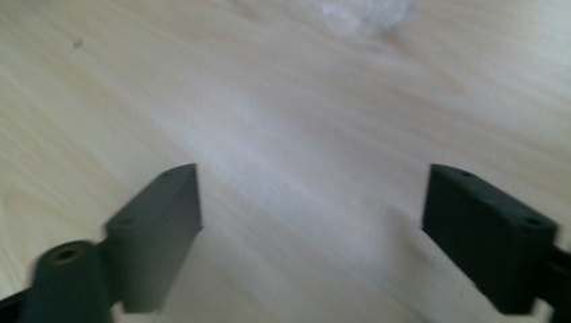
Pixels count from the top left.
**Question:** Figure out whether the point at (379, 175) or the bag at (366, 14) is nearer the camera. Answer in JSON.
**Answer:** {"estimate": "point at (379, 175)"}

**Question:** Tell me the distance between the point at (477, 252) and the bag at (366, 14). (Unit: centimeters) Answer in JSON.
**Answer:** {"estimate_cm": 14.7}

**Question:** Can you estimate how far the point at (299, 277) is from the point at (488, 179)? (Unit: centimeters) Answer in JSON.
**Answer:** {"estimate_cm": 8.7}

**Question:** When you look at this picture and think about how far things are from the camera, which would you say is nearer, the point at (299, 277) or the point at (123, 198)? Answer in JSON.
**Answer:** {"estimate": "point at (299, 277)"}

**Question:** Depth to the point at (472, 101), please. (Unit: centimeters) Answer in JSON.
**Answer:** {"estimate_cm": 13.8}

**Question:** Looking at this photo, what's the depth of the point at (488, 179)? (Unit: centimeters) Answer in JSON.
**Answer:** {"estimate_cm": 12.0}

